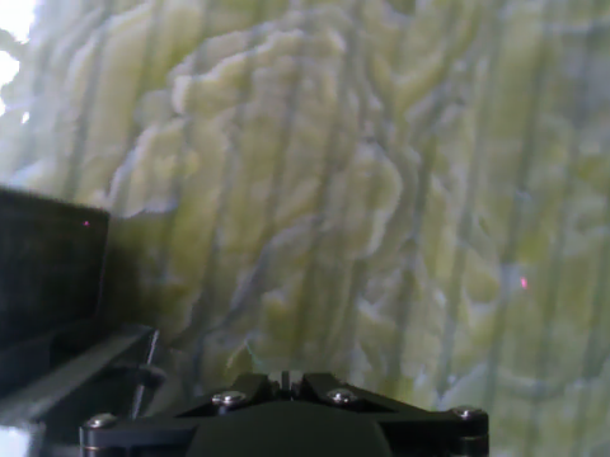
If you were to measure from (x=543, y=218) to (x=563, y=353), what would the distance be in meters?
0.112

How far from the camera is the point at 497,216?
0.479 metres

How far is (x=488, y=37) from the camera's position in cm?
48.3

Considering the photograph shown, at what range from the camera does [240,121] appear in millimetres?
467

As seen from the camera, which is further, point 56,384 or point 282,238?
point 282,238

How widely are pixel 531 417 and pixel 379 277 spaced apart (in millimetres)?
168

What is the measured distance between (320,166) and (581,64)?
237mm

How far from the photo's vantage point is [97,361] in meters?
0.319

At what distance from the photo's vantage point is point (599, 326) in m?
0.480

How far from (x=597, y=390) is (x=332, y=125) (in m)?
0.308

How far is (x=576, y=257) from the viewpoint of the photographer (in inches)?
18.94

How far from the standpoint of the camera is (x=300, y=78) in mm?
472

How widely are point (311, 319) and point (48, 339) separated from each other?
20.3 centimetres

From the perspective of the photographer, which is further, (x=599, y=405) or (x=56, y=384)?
(x=599, y=405)

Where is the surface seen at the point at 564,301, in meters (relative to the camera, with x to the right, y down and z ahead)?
(0.214, 0.060, 0.479)

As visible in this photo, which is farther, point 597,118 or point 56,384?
point 597,118

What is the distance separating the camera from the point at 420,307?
472 mm

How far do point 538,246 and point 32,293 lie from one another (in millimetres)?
381

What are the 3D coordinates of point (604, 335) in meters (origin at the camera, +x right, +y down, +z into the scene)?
(0.247, 0.088, 0.480)

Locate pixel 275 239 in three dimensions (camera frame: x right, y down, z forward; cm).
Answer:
(-2.4, 0.9, 46.6)

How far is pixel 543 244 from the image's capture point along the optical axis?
48.0 cm
